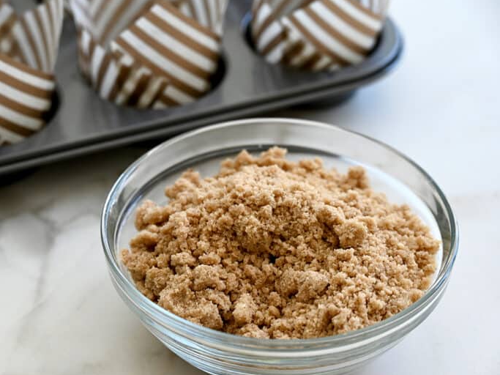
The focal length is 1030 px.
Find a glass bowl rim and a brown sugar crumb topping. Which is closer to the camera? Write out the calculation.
Glass bowl rim: at (276, 343), depth ~ 36.8 cm
Brown sugar crumb topping: at (280, 250), depth ~ 41.0 cm
Depths: 36.8 < 41.0
Closer to the camera: glass bowl rim
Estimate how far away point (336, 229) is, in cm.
40.6
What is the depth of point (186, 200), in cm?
43.2
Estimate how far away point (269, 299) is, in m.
0.402
